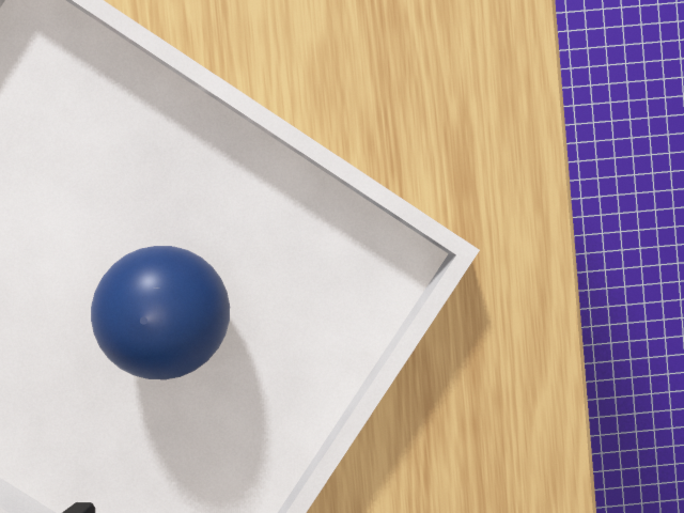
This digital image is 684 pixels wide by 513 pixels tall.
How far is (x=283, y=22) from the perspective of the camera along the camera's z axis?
9.18 inches

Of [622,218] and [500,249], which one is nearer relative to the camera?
[500,249]

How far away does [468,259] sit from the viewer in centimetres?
21.9

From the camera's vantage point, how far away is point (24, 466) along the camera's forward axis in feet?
0.76

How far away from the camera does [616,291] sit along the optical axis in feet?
2.95

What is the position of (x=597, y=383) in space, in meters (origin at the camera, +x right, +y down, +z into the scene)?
(0.350, 0.173, 0.902)

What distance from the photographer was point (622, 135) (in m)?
0.89

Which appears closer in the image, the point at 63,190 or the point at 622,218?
the point at 63,190

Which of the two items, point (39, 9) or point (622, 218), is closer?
point (39, 9)

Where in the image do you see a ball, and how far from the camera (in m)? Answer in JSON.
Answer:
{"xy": [160, 312], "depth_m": 0.190}

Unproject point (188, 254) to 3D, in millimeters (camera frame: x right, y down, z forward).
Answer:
(-48, -1, 206)

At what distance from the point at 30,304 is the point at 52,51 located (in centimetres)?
8.8

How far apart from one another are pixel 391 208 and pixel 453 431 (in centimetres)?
8.5

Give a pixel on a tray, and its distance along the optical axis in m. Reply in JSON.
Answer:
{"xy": [223, 199], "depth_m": 0.231}

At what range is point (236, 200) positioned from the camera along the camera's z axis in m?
0.23

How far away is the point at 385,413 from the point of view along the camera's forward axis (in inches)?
9.37

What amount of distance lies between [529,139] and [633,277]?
74.3 cm

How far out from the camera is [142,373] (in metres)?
0.20

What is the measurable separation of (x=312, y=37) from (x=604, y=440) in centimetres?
83.5
